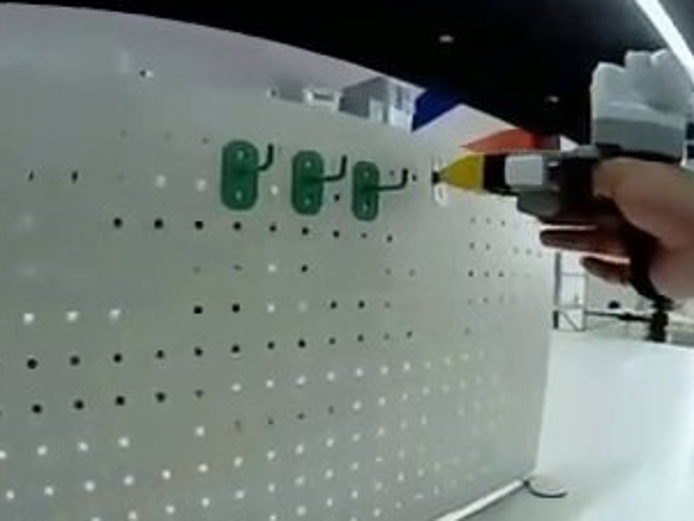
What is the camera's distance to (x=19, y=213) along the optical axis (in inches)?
8.74

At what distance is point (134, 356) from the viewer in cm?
26.3

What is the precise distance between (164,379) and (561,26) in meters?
3.709

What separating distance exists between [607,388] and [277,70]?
2.839 m

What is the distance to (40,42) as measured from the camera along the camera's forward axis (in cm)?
215.5

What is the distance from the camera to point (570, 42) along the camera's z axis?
3.236 metres

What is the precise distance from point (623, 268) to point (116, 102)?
35.8 cm

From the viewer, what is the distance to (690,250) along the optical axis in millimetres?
233

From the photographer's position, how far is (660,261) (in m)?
0.263

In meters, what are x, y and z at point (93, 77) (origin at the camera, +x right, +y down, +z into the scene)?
(-0.146, -0.111, 0.244)

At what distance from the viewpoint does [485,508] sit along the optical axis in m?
0.474

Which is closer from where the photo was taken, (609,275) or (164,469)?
(164,469)

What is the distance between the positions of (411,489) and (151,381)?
262mm

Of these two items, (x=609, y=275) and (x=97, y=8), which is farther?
(x=97, y=8)

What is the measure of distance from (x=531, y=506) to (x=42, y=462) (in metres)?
0.488

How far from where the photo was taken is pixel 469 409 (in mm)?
451

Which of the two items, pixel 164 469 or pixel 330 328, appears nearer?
pixel 164 469

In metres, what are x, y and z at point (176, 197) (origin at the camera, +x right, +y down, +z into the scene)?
(-0.101, -0.040, 0.279)

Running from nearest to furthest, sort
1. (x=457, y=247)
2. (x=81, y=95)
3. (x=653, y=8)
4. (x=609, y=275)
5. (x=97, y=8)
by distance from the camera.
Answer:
(x=81, y=95)
(x=609, y=275)
(x=457, y=247)
(x=653, y=8)
(x=97, y=8)

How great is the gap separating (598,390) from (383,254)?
2.817 feet

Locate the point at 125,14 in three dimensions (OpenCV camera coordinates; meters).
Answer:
(-1.307, -1.520, 2.463)

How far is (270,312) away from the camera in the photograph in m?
0.319

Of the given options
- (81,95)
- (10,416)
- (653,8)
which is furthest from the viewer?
(653,8)
